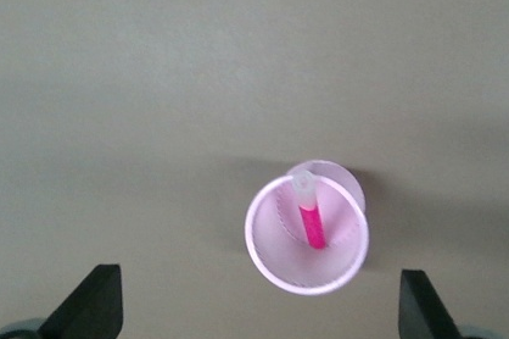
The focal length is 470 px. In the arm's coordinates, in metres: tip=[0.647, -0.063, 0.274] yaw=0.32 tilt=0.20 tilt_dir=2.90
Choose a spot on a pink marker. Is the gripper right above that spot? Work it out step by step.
Pink marker: at (302, 179)
Where the gripper would land: (332, 191)
Gap right in the picture ≈ -0.011 m
Gap up in the picture ≈ 0.021 m
Picture right, in the arm's axes = (cos(yaw), sin(yaw)) = (cos(0.32), sin(0.32)) = (0.949, 0.315)
Picture up, in the arm's axes = (-sin(yaw), cos(yaw)) = (-0.315, 0.949)
Move = gap right × picture right + gap up × picture up = -0.011 × (0.949, 0.315) + 0.021 × (-0.315, 0.949) = (-0.017, 0.016) m
Target = tip + move = (0.647, -0.063) + (-0.017, 0.016) = (0.630, -0.047) m
Length of the move = √((-0.017)² + 0.016²) = 0.023 m
Lined up (within 0.02 m)? 0.023 ≥ 0.02, so no
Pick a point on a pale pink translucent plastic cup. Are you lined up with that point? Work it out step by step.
Pale pink translucent plastic cup: at (302, 270)
Where the gripper would land: (332, 191)
Gap right in the picture ≈ -0.021 m
Gap up in the picture ≈ -0.057 m
Picture right, in the arm's axes = (cos(yaw), sin(yaw)) = (cos(0.32), sin(0.32)) = (0.949, 0.315)
Picture up, in the arm's axes = (-sin(yaw), cos(yaw)) = (-0.315, 0.949)
Move = gap right × picture right + gap up × picture up = -0.021 × (0.949, 0.315) + (-0.057) × (-0.315, 0.949) = (-0.002, -0.061) m
Target = tip + move = (0.647, -0.063) + (-0.002, -0.061) = (0.645, -0.124) m
Length of the move = √((-0.002)² + (-0.061)²) = 0.061 m
Lined up (within 0.02 m)? 0.061 ≥ 0.02, so no
